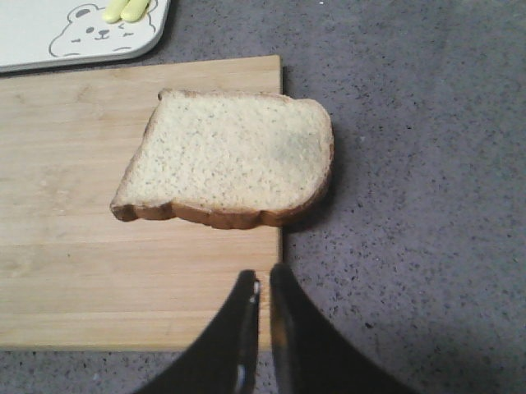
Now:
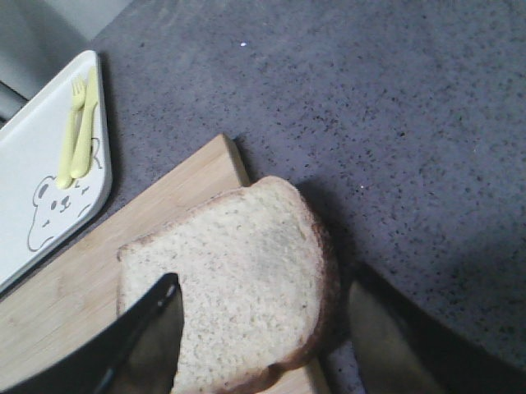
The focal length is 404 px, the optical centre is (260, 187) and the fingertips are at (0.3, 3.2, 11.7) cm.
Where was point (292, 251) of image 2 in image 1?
[308, 154]
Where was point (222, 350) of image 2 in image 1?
[228, 189]
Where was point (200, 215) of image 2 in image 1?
[245, 99]
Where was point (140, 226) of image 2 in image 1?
[178, 85]
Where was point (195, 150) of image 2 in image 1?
[248, 56]
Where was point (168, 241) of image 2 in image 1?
[209, 104]
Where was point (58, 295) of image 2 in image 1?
[77, 98]
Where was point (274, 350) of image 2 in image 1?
[269, 203]
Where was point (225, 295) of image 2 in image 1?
[245, 158]
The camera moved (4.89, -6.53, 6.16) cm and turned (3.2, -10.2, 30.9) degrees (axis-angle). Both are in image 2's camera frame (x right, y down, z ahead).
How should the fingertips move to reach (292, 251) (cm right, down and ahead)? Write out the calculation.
Same point in image 1: (308, 154)
Lens distortion: small
With the camera's turn undone = (308, 154) rotated by (-3.2, 10.2, -30.9) degrees = (361, 135)
Shift in y = 135 - 251 = -116 px
Pixels from centre = 135 - 187 = -52 px
Depth = (focal length · move down - pixels from centre · move ahead) / shift = (404 · (-6.53) - (-52) · 6.16) / (-116) = (-2638.12 - (-320.32)) / (-116) = -2317.8 / (-116) = 20.0 cm
Right of the camera = (x - centre x) · depth / focal length = (292 - 260) · 20.0 / 404 = 1.6 cm
Down from the camera = (y - centre y) · depth / focal length = (251 - 187) · 20.0 / 404 = 3.2 cm
From the fingertips = (right, down, depth) - fingertips = (1.6, 3.2, 20.0) - (0.3, 3.2, 11.7) = (1.3, 0.0, 8.3) cm
Between the fingers? no
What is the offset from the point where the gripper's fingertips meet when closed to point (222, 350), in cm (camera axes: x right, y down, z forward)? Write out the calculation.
Same point in image 1: (228, 189)
Lens distortion: small
With the camera's turn undone = (228, 189) rotated by (-3.2, 10.2, -30.9) degrees = (308, 208)
Shift in y = 208 - 350 = -142 px
Pixels from centre = 208 - 187 = 21 px
Depth = (focal length · move down - pixels from centre · move ahead) / shift = (404 · (-6.53) - 21 · 6.16) / (-142) = (-2638.12 - 129.36) / (-142) = -2767.48 / (-142) = 19.5 cm
Right of the camera = (x - centre x) · depth / focal length = (222 - 260) · 19.5 / 404 = -1.8 cm
Down from the camera = (y - centre y) · depth / focal length = (350 - 187) · 19.5 / 404 = 7.9 cm
From the fingertips = (right, down, depth) - fingertips = (-1.8, 7.9, 19.5) - (0.3, 3.2, 11.7) = (-2.1, 4.7, 7.8) cm
Between the fingers? no
